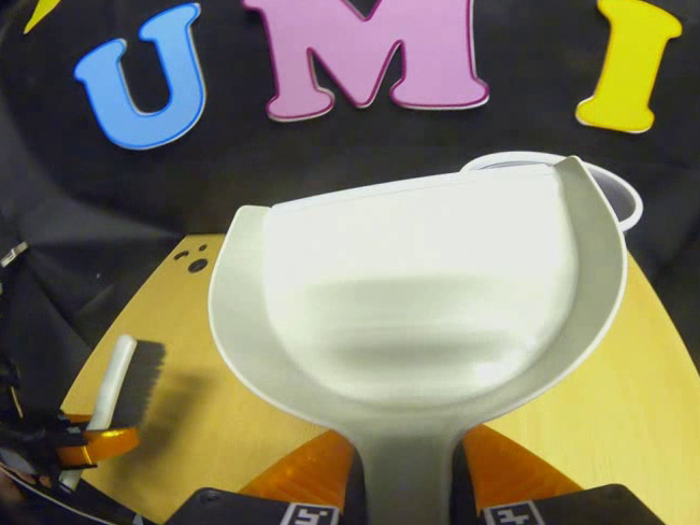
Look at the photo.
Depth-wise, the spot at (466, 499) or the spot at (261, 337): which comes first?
It looks like the spot at (466, 499) is nearer.
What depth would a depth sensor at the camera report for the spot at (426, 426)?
Looks like 10.4 cm.
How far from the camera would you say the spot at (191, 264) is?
The depth is 74.5 cm.
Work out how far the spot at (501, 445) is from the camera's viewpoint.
9.0 cm from the camera.
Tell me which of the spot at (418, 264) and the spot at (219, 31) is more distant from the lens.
It would be the spot at (219, 31).
